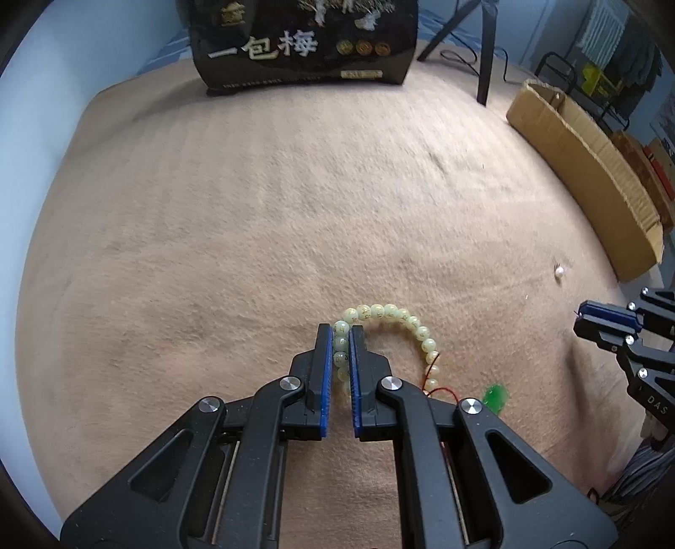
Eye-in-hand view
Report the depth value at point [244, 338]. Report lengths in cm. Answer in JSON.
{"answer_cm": 12.5}
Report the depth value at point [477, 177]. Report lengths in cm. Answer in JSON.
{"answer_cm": 18.4}
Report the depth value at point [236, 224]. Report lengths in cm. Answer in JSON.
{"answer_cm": 15.1}
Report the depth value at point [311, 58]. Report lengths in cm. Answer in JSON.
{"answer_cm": 20.2}
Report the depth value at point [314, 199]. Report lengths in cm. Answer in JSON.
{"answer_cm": 16.2}
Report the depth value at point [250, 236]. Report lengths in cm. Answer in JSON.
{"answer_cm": 14.8}
